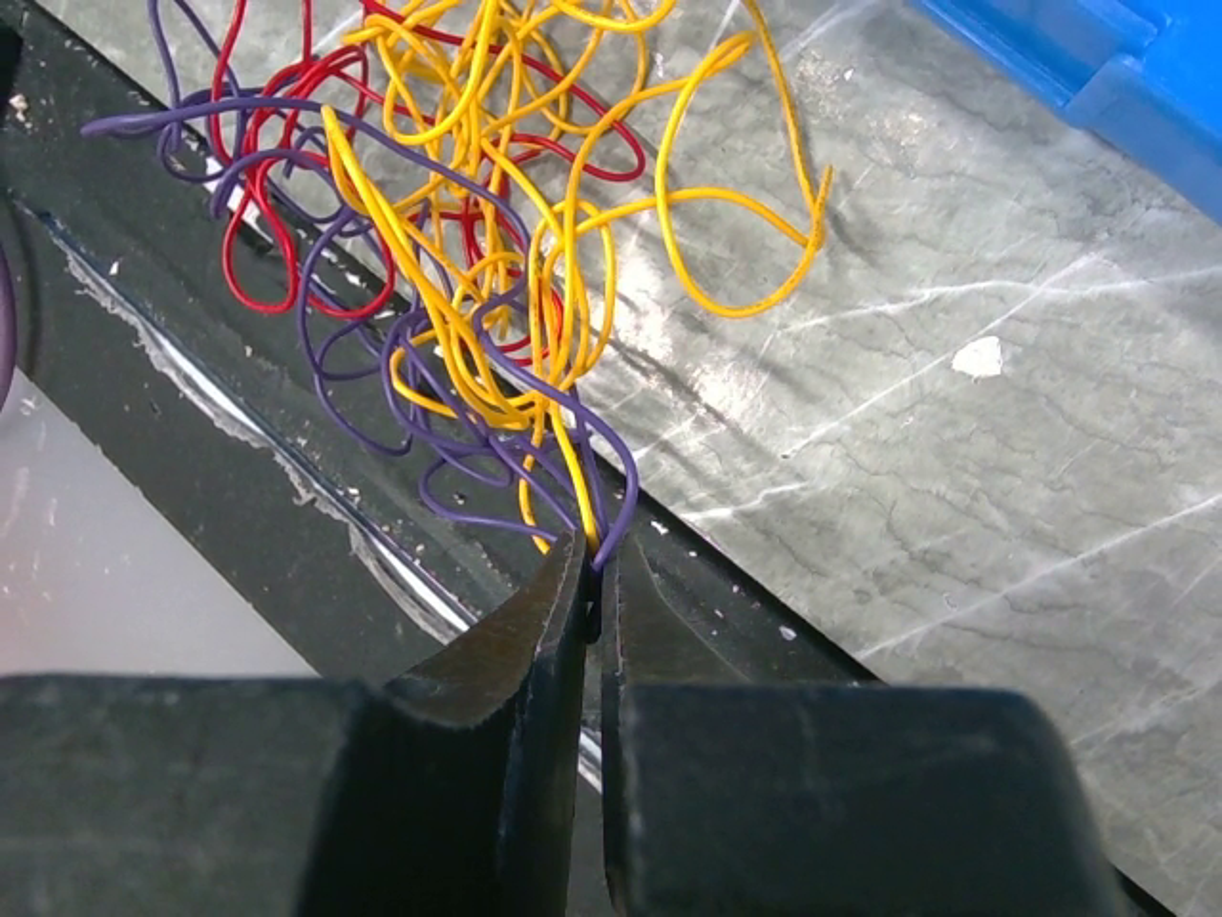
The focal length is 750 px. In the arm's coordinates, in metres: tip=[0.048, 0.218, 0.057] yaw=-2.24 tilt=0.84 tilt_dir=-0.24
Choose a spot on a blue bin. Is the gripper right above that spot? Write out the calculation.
Blue bin: pixel (1127, 67)
Going straight down, the gripper lands at: (686, 505)
Gap right in the image ≈ 0.082 m
Gap up in the image ≈ 0.077 m
Image right, in the arm's axes = (cos(yaw), sin(yaw)) = (cos(-2.24), sin(-2.24)) = (-0.620, -0.784)
Image up, in the arm's axes = (-sin(yaw), cos(yaw)) = (0.784, -0.620)
Move = gap right × image right + gap up × image up = 0.082 × (-0.620, -0.784) + 0.077 × (0.784, -0.620) = (0.010, -0.112) m
New position = tip + move = (0.048, 0.218) + (0.010, -0.112) = (0.058, 0.106) m
Length of the move = √(0.010² + (-0.112)²) = 0.112 m
Lined up (within 0.02 m)? 0.112 ≥ 0.02, so no
